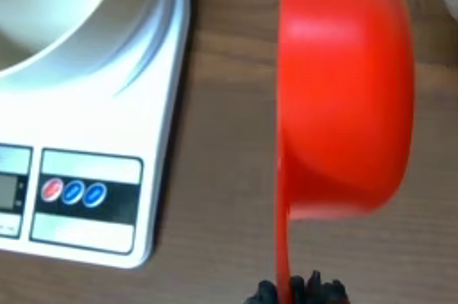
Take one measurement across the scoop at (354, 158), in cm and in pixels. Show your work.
True size ≈ 2.5 cm
Edges: (278, 157), (407, 159)
Apparent size = sqrt((407 - 278)^2 + (159 - 157)^2) = 129 px
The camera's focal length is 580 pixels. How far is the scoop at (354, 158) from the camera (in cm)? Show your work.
Distance from the camera = focal length * true size / apparent size = 580 * 2.5 / 129 = 11.2 cm
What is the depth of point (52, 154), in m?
0.343
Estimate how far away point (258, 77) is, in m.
0.351
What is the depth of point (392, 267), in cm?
30.8
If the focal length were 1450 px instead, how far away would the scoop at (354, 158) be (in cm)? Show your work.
Distance from the camera = focal length * true size / apparent size = 1450 * 2.5 / 129 = 28.1 cm
